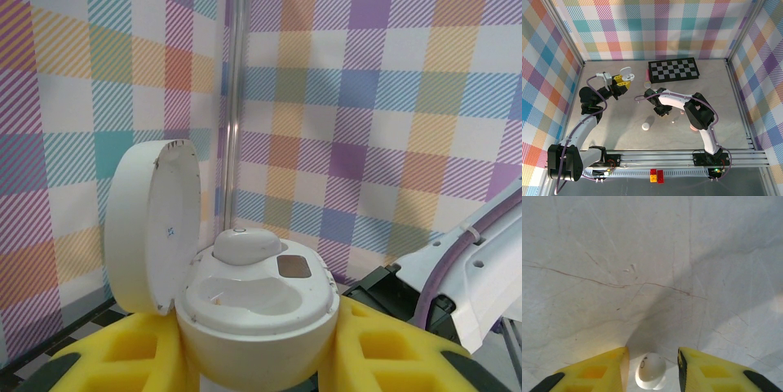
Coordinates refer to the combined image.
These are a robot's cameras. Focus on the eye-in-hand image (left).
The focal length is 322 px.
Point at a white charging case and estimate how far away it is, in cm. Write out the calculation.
Pixel: (258, 318)
Opposite edges: (112, 186), (317, 366)
Span in the image = √((317 - 112)² + (366 - 186)²) = 273 px
Real span ≈ 5.7 cm
Distance = focal length · real span / span in the image = 322 · 5.7 / 273 = 6.7 cm
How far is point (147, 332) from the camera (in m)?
0.067
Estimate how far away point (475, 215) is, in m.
0.245
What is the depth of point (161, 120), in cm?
70.7
